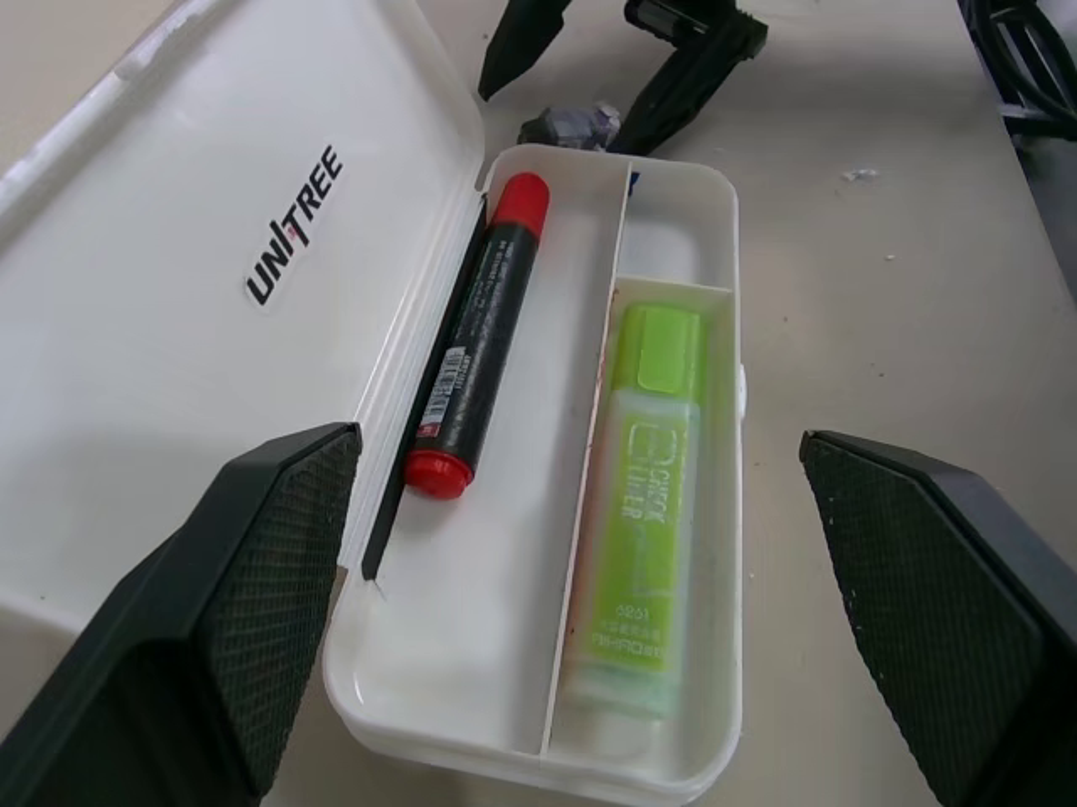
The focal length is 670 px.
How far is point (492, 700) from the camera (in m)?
0.145
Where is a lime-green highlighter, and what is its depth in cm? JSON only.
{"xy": [630, 597], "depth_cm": 14.6}
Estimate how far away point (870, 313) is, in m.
0.213
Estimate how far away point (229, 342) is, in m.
0.140
